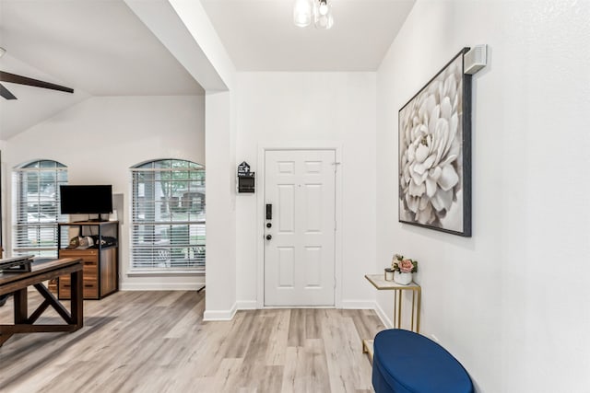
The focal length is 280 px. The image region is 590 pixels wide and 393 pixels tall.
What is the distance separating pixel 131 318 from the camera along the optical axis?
3.26 meters

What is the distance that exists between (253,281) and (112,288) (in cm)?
231

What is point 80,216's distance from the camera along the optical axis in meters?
4.32

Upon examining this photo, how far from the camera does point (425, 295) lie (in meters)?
2.09

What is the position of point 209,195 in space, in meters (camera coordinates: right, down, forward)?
(-0.99, -0.01, 3.25)

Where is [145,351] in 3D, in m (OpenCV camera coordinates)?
(-1.37, 1.42, 2.56)

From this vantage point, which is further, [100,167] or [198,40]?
[100,167]

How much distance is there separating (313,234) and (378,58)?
2.22m

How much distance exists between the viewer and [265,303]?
3.53m

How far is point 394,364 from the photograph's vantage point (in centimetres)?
143

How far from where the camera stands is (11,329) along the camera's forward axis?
264cm

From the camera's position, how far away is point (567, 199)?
36.9 inches

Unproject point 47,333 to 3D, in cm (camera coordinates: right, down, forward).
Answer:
(-255, 142, 288)

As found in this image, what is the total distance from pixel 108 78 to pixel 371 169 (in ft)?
12.0

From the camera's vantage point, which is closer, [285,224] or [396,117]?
[396,117]

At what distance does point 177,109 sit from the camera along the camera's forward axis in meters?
4.32

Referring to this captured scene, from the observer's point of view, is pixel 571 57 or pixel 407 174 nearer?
pixel 571 57

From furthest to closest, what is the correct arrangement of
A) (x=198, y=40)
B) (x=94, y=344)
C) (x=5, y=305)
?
1. (x=5, y=305)
2. (x=94, y=344)
3. (x=198, y=40)

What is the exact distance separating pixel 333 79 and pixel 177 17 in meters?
2.12

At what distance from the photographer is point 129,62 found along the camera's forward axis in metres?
3.28

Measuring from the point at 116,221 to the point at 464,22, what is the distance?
4734mm

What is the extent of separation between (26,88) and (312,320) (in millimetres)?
4728

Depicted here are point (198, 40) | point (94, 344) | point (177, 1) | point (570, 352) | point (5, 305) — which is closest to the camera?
point (570, 352)
